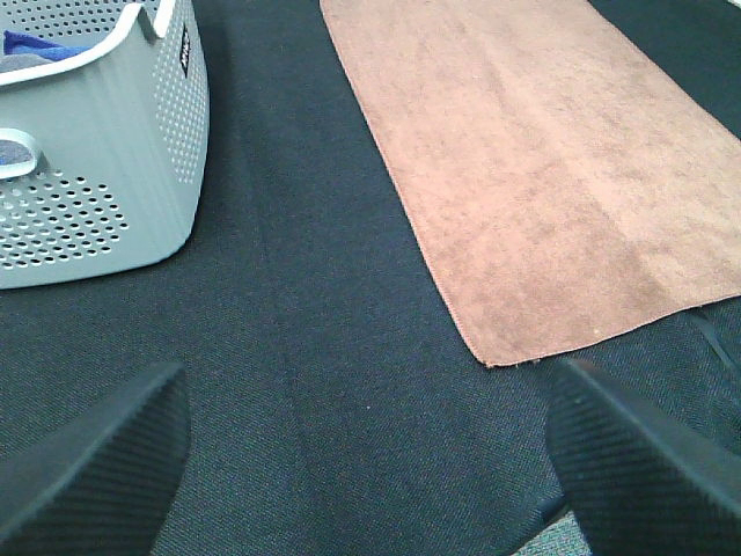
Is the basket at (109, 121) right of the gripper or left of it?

Should be left.

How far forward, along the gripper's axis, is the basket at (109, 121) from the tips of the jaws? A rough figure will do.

25cm in the pointing direction.

